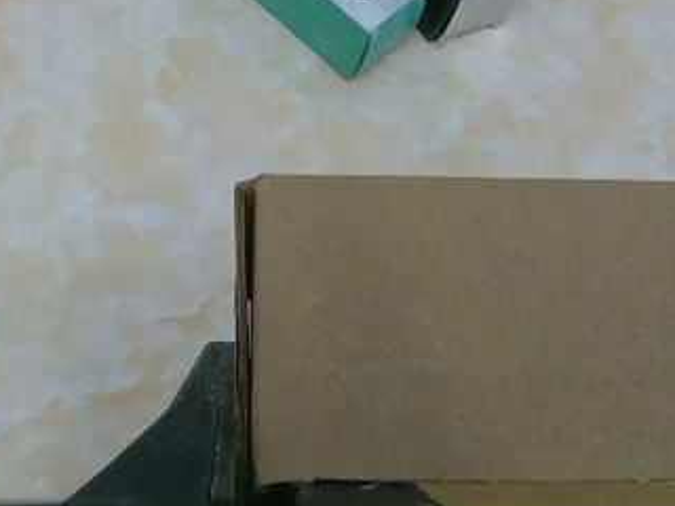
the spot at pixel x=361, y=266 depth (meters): 0.105
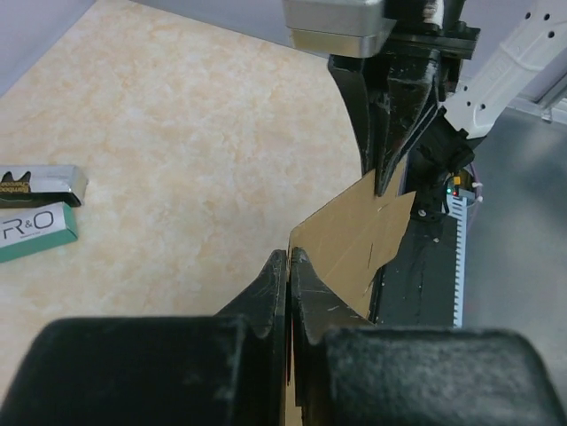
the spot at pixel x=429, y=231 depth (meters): 0.581
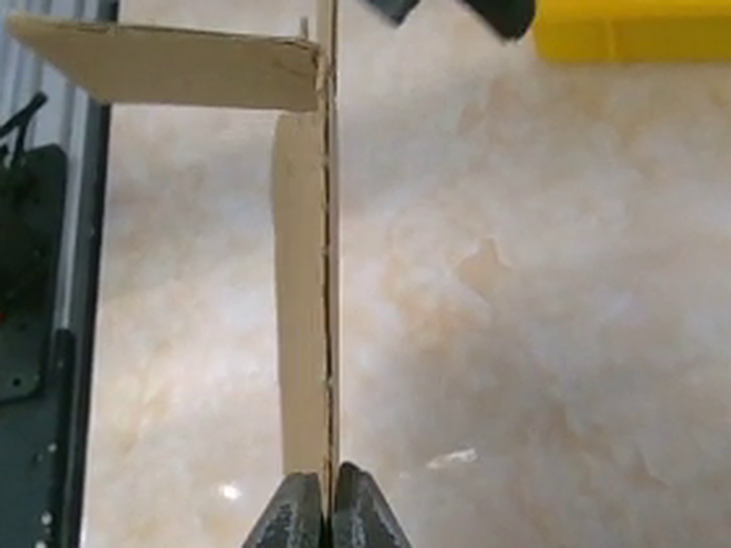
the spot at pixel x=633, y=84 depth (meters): 0.626
